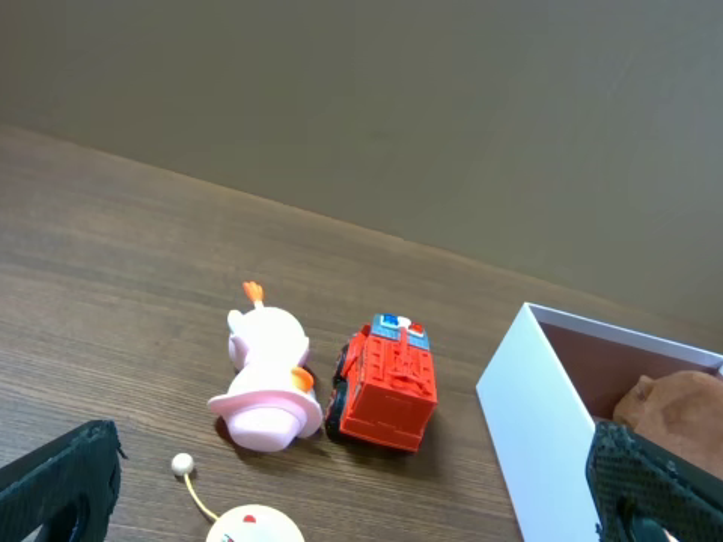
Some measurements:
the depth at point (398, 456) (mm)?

approx. 326 millimetres

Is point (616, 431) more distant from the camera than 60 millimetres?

yep

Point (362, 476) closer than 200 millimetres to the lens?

nope

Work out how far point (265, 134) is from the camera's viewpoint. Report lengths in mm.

approx. 574 millimetres

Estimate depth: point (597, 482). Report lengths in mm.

approx. 92 millimetres

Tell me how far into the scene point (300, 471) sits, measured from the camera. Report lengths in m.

approx. 0.293 metres

